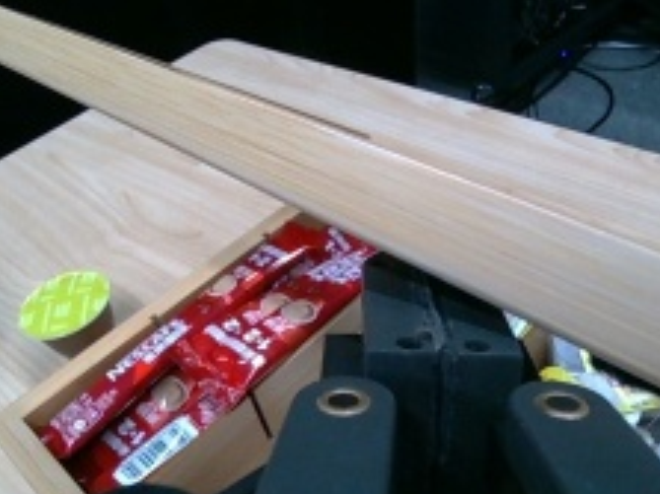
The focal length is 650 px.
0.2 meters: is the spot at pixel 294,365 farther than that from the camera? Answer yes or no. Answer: yes
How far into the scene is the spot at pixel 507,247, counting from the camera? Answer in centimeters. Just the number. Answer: 8.0
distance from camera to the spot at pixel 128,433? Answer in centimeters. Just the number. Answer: 27.4
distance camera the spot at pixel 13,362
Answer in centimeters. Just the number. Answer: 39.8
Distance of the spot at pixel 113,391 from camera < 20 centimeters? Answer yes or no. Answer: no
